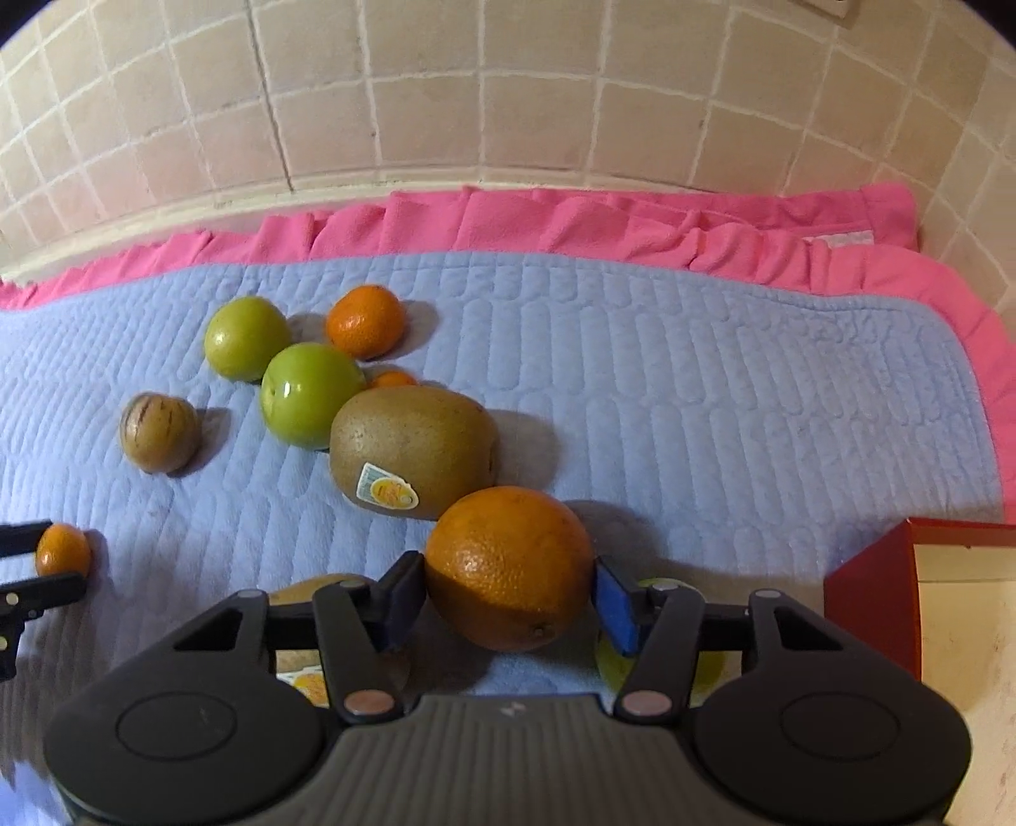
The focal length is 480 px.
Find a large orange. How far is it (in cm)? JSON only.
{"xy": [508, 563], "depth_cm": 11.9}
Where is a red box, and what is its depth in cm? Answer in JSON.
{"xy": [870, 585], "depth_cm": 14.3}
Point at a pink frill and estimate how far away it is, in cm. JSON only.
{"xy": [571, 223], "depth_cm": 27.1}
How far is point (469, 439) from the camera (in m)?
0.168
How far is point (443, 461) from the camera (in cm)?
16.4
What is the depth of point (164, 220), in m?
0.299
